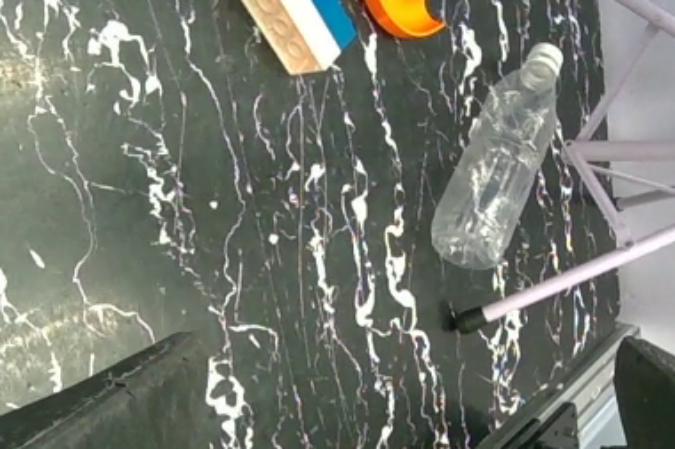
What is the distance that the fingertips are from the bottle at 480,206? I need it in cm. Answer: About 38.8 cm straight-line.
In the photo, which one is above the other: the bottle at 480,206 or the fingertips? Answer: In the photo, the bottle at 480,206 is above the fingertips.
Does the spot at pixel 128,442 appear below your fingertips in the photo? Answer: Yes.
